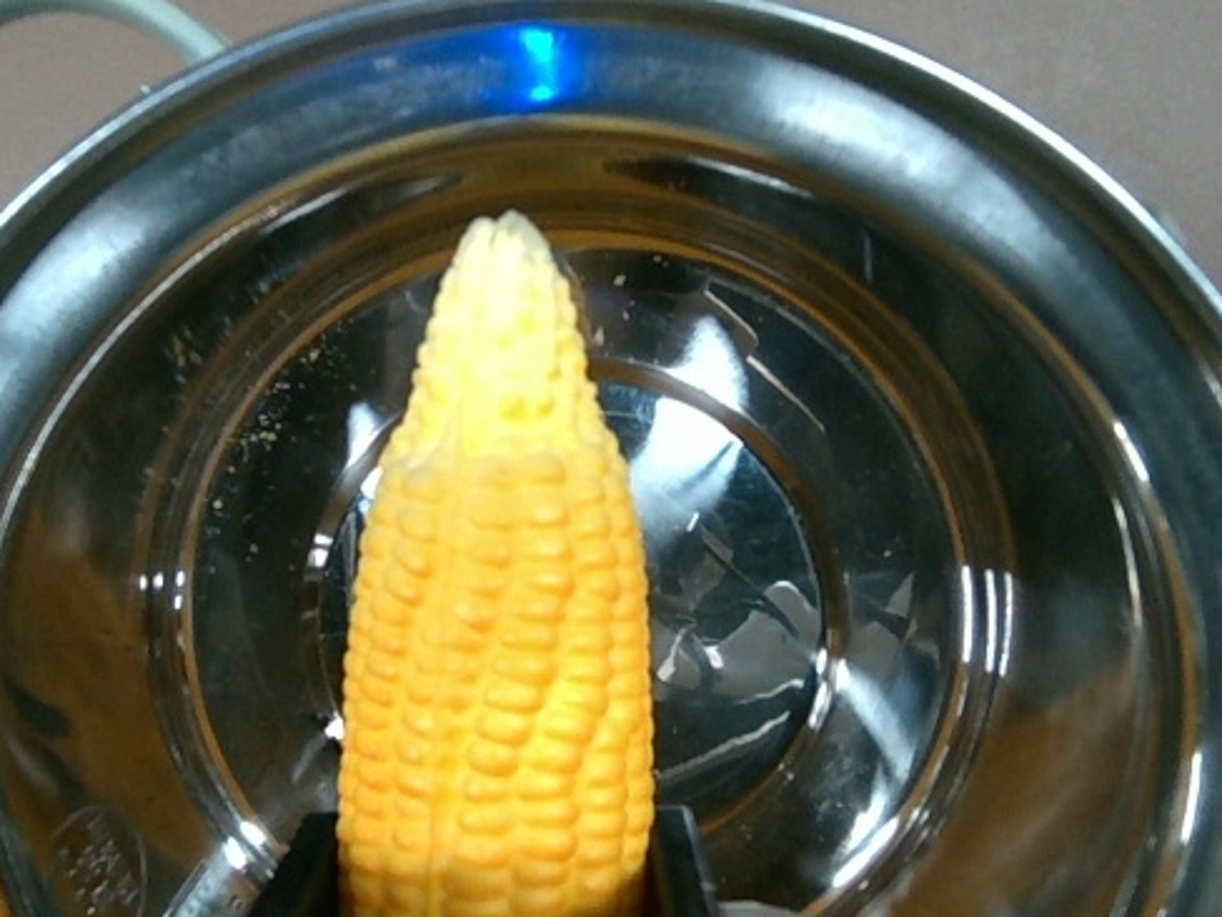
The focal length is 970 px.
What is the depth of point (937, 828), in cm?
23.2
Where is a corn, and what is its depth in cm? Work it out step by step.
Position in the image: (494, 820)
Edge pixels: (348, 651), (646, 661)
Apparent span = sqrt((646 - 348)^2 + (661 - 651)^2) = 298 px
Real span ≈ 4.3 cm
Depth = focal length * real span / apparent span = 970 * 4.3 / 298 = 14.0 cm
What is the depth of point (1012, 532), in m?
0.221
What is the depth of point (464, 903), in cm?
13.3
